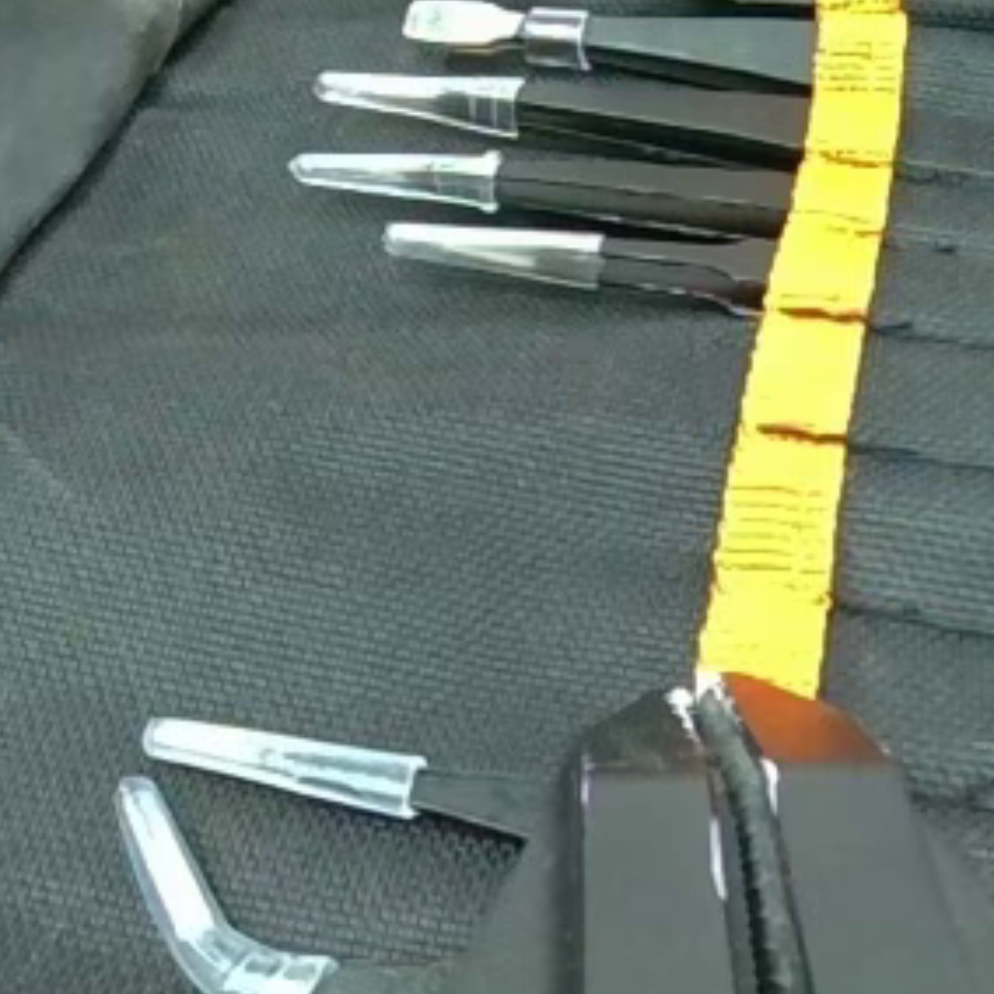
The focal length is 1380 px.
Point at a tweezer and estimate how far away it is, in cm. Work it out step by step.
Pixel: (733, 50)
Opposite edges: (403, 32), (812, 55)
Apparent size = sqrt((812 - 403)^2 + (55 - 32)^2) = 410 px
Physical size ≈ 5.0 cm
Depth = focal length * physical size / apparent size = 1380 * 5.0 / 410 = 16.8 cm
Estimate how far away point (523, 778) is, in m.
0.107
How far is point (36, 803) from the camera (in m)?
0.112
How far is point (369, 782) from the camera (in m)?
0.108
